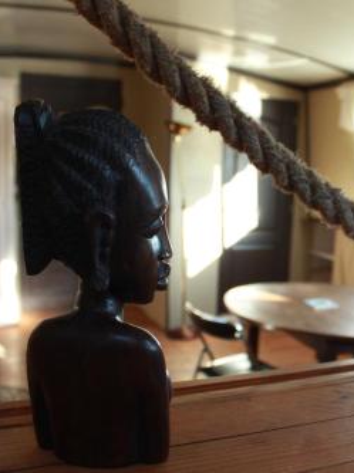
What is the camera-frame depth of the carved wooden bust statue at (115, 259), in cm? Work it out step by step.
Opposite edges: (90, 107), (108, 466)
Physical span parallel to the image plane: about 38.6 cm
Span in the image = sqrt((108 - 90)^2 + (466 - 107)^2) = 359 px
Focal length: about 590 px
Depth = focal length * physical span / span in the image = 590 * 38.6 / 359 = 63.4 cm
